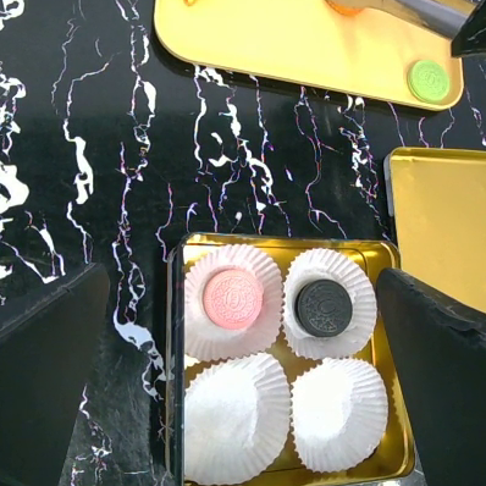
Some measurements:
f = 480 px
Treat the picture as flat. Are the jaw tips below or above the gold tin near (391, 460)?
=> Above
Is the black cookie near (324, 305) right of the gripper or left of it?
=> Right
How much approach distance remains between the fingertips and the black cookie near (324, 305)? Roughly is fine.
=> About 10 centimeters
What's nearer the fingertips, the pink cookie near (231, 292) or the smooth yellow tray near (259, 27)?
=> The pink cookie
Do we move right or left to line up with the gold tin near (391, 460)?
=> Right
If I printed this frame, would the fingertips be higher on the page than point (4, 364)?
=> Yes
